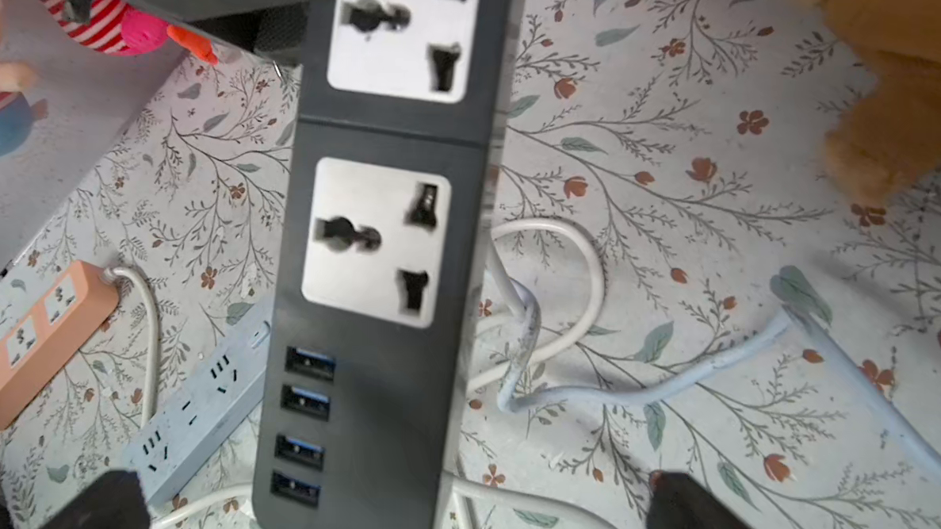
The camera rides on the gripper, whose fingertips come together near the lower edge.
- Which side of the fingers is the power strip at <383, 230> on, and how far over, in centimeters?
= left by 0.4
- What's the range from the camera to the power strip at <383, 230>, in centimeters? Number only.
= 13.1
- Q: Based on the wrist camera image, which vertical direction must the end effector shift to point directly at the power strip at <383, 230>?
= up
